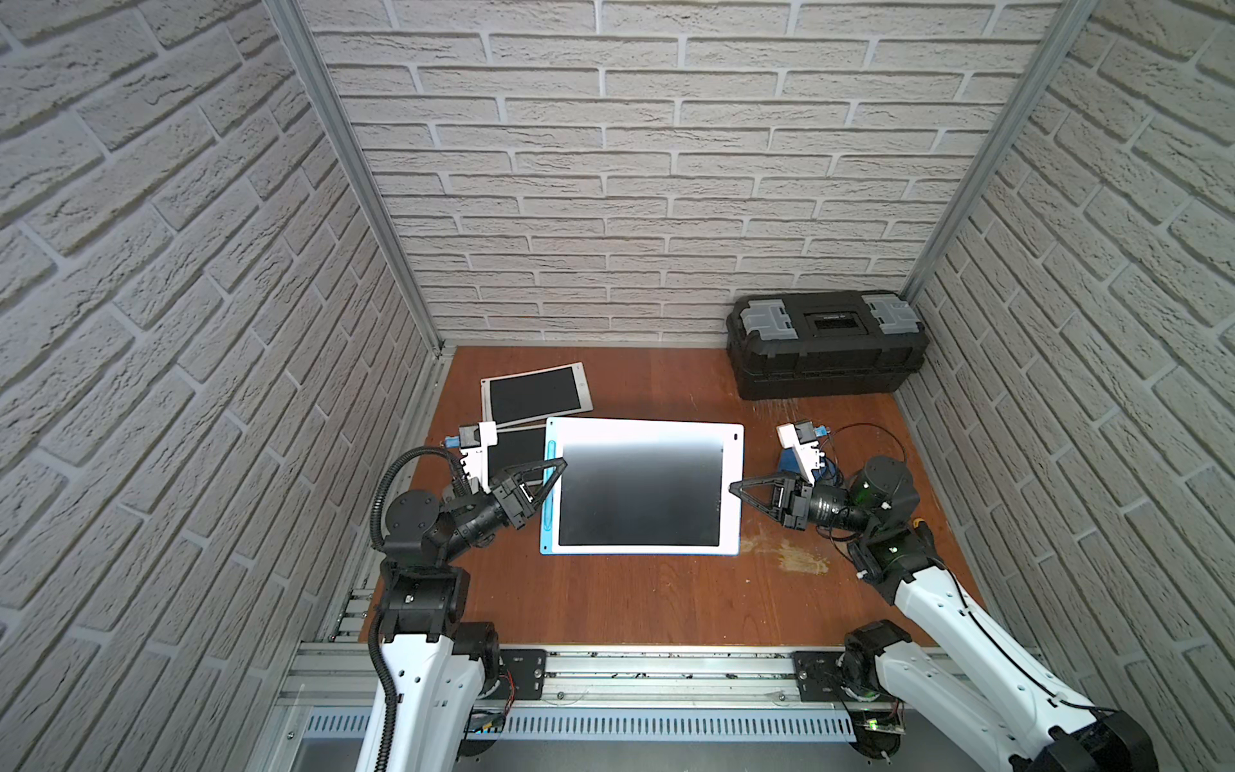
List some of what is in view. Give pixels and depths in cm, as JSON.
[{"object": "black plastic toolbox", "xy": [833, 343], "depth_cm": 100.1}]
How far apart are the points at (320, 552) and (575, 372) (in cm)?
62.7
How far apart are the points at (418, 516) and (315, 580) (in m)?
0.488
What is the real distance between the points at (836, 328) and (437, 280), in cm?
93.8
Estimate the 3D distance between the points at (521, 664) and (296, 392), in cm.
57.4
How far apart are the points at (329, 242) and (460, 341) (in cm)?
45.1
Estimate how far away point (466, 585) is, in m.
0.563
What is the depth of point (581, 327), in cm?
124.1
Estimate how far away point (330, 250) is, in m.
0.841
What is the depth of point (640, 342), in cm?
126.1
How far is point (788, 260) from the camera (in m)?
1.080
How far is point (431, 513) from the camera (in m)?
0.506
